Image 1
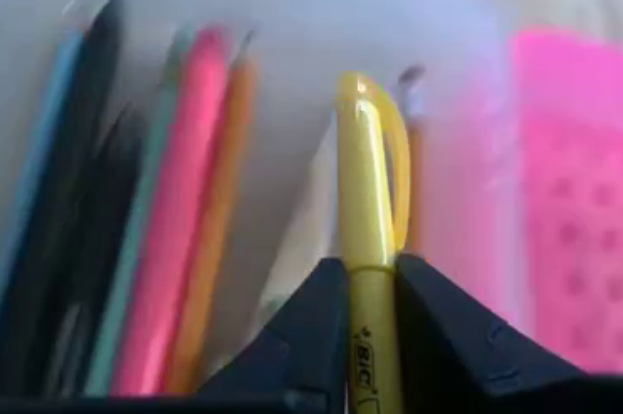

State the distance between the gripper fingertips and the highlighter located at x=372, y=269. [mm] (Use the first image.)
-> 11 mm
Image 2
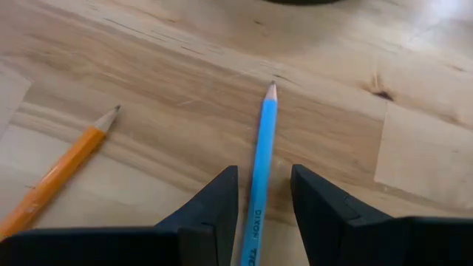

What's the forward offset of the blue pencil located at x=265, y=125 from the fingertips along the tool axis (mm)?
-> 14 mm
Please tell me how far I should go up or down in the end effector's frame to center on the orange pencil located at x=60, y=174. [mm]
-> up by 4 mm
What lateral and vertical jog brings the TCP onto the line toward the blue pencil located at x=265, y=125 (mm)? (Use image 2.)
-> right by 1 mm and up by 19 mm
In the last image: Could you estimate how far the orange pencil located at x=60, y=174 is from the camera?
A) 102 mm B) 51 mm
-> A)
